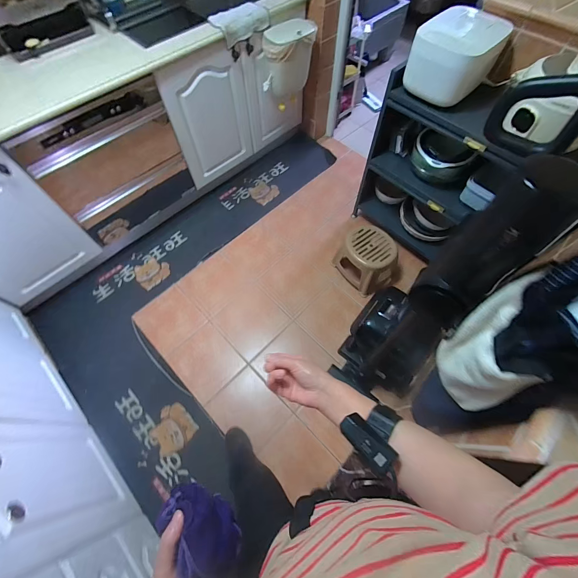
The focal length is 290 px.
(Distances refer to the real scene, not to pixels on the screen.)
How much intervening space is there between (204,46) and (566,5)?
3.903 feet

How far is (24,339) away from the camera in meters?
1.20

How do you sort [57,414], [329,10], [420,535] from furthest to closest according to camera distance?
[329,10] > [57,414] > [420,535]

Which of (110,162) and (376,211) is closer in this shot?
(376,211)

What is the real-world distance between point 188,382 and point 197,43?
1390mm

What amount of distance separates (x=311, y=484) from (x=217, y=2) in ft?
7.23

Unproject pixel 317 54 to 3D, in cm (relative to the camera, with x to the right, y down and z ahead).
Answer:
(14.2, -119.5, 145.7)

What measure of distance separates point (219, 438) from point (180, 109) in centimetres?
140.6

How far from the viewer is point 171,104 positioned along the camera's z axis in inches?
47.74

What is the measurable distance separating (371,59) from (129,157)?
1.94 metres

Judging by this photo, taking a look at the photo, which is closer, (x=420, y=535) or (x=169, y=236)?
(x=420, y=535)

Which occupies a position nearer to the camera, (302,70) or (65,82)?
(65,82)

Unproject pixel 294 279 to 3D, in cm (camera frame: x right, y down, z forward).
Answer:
(2.8, -5.3, 153.3)

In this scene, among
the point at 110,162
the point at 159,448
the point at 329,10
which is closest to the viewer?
the point at 159,448

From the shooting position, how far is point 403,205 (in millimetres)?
1436

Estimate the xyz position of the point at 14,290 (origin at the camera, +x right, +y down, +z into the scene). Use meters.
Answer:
(-1.181, 0.003, 1.261)

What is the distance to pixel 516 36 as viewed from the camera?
3.031ft

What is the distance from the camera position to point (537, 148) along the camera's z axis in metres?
0.52

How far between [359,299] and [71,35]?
160.3 centimetres

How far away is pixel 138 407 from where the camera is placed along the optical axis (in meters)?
1.26

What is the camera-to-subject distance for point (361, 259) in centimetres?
134.5

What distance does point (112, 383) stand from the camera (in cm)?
129.7

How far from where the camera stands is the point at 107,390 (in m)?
1.28
